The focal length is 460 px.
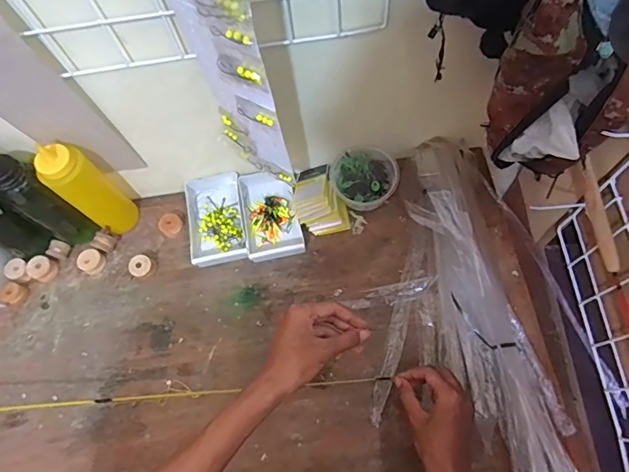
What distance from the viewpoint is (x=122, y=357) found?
0.67 m

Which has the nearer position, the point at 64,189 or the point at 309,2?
the point at 309,2

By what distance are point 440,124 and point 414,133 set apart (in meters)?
0.04

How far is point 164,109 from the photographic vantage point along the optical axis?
0.58m

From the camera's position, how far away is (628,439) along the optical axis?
0.55 metres

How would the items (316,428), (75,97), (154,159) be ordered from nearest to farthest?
(75,97)
(316,428)
(154,159)

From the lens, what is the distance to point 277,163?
609 mm

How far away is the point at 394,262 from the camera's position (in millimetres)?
680

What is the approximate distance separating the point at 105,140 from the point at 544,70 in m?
0.53

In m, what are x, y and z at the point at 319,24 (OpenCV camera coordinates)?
(0.006, -0.220, 0.481)

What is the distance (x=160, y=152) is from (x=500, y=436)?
0.59m

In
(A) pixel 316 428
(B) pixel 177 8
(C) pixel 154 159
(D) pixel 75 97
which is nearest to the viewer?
(B) pixel 177 8

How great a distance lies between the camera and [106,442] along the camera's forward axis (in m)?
0.63

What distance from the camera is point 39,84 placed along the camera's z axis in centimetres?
49.9

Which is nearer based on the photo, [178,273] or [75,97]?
[75,97]

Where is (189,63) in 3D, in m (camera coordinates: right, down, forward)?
(-0.134, -0.186, 0.506)

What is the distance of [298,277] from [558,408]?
382 mm

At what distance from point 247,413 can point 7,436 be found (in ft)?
1.35

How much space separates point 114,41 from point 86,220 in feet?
1.07

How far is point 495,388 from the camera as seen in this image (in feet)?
1.92

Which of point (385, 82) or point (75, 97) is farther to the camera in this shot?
point (385, 82)

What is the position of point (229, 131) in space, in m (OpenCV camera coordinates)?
(-0.108, -0.133, 0.595)

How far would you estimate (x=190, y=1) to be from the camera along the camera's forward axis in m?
0.38
